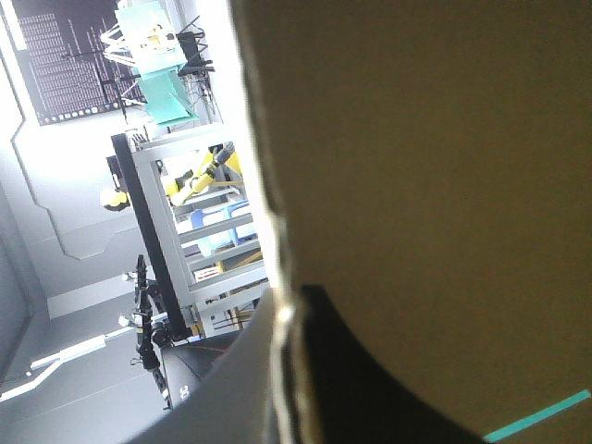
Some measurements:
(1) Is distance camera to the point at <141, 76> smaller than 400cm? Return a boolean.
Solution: True
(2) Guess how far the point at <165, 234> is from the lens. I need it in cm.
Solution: ~152cm.
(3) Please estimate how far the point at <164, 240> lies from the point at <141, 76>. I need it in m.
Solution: ~1.85m.
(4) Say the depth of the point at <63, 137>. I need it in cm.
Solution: ~471cm.
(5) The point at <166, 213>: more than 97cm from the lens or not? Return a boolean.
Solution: True
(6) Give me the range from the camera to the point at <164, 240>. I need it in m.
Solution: ~1.53m.
